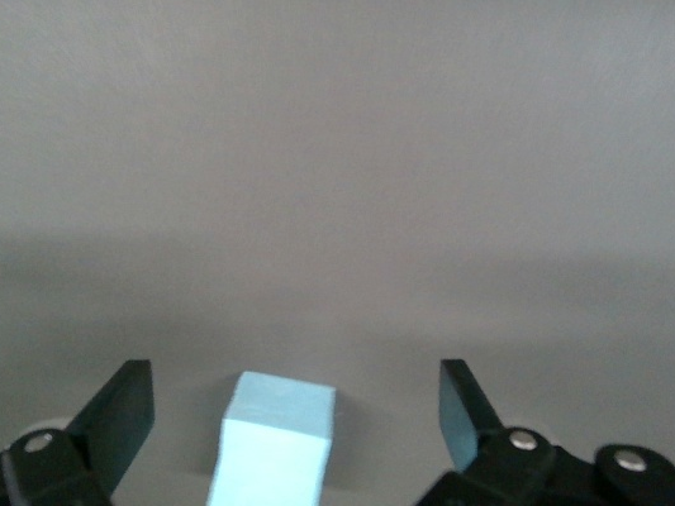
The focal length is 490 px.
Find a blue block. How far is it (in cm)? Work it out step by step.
Position in the image: (275, 437)
Edges: (220, 436), (328, 456)
Size in pixels = sqrt((328 - 220)^2 + (456 - 436)^2) = 110 px
Physical size ≈ 6.1 cm
Distance = focal length * physical size / size in pixels = 490 * 6.1 / 110 = 27.2 cm
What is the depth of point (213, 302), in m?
0.325
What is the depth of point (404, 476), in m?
0.338
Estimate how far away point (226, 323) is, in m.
0.326
